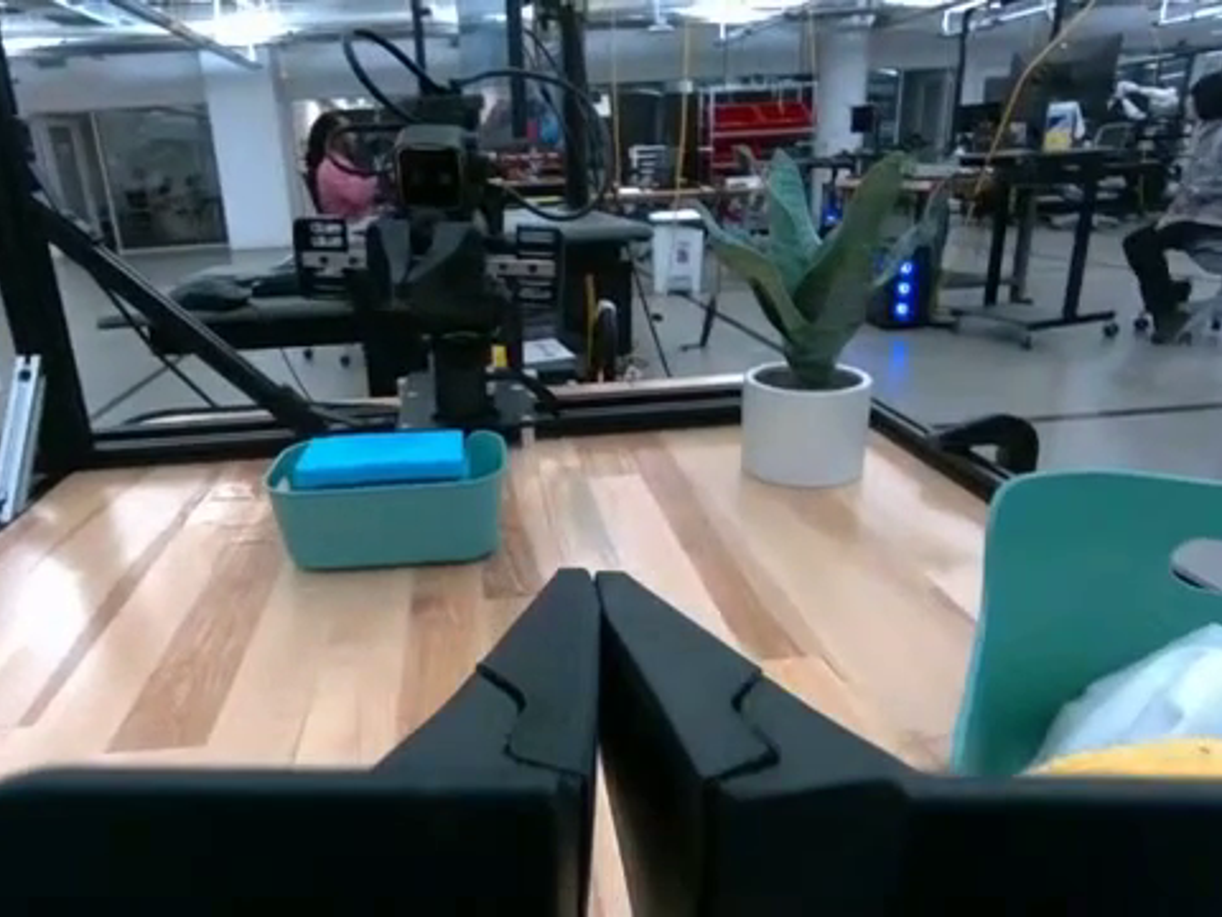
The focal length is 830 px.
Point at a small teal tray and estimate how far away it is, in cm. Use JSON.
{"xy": [385, 510], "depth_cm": 51.5}
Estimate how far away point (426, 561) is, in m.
0.538
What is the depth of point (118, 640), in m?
0.470
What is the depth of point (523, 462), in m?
0.712
